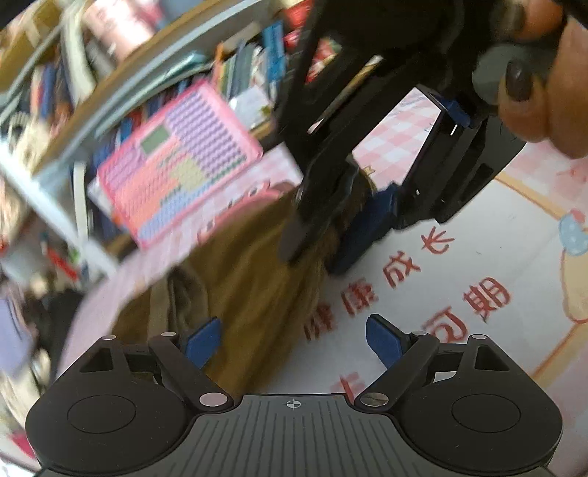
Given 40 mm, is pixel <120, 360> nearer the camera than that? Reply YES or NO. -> NO
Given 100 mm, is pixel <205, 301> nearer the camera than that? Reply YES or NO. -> NO
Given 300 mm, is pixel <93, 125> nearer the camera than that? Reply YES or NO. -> NO
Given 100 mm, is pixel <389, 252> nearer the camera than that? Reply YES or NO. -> NO
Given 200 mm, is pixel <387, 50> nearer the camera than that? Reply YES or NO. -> YES
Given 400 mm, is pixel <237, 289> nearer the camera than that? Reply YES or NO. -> YES
